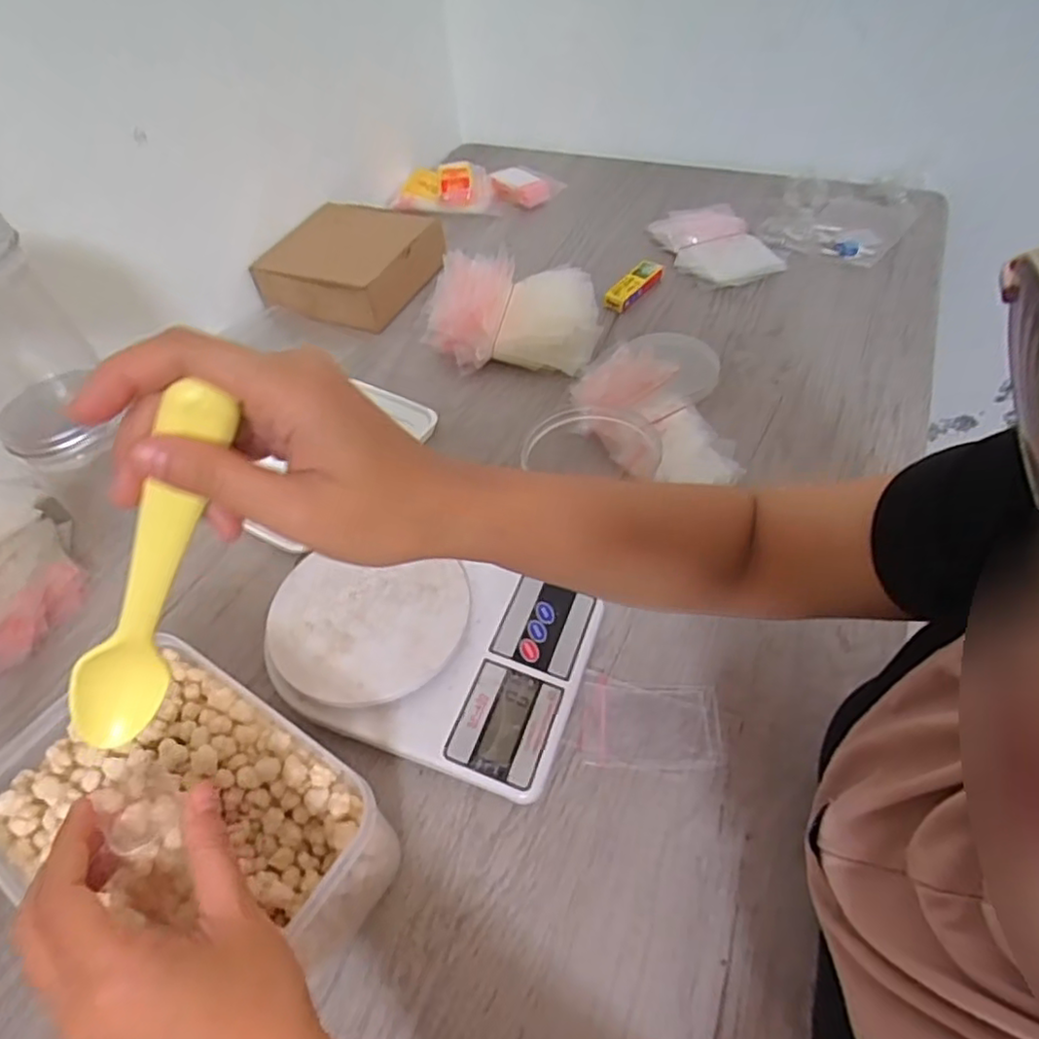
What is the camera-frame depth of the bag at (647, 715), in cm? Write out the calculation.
Opposite edges: (574, 715), (721, 737)
True size across the view: about 9.4 cm
Size in pixels = sqrt((721 - 574)^2 + (737 - 715)^2) = 149 px
Focal length: about 650 px
Depth = focal length * true size / size in pixels = 650 * 9.4 / 149 = 41.0 cm
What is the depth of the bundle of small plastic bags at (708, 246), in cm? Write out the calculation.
Opposite edges: (648, 227), (786, 268)
True size across the view: about 17.0 cm
Size in pixels = sqrt((786 - 648)^2 + (268 - 227)^2) = 144 px
Depth = focal length * true size / size in pixels = 650 * 17.0 / 144 = 76.7 cm
